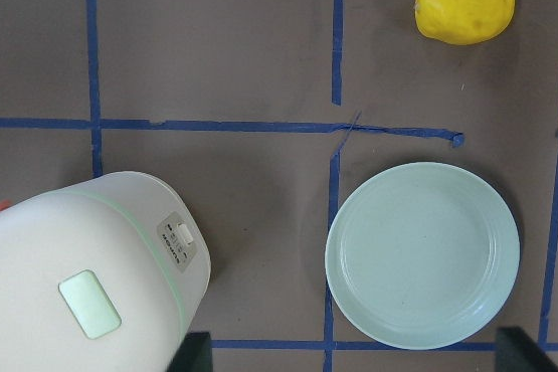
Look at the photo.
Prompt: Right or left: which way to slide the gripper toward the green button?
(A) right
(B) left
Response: B

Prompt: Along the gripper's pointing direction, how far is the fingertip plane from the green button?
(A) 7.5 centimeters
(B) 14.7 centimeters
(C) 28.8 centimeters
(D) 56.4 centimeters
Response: B

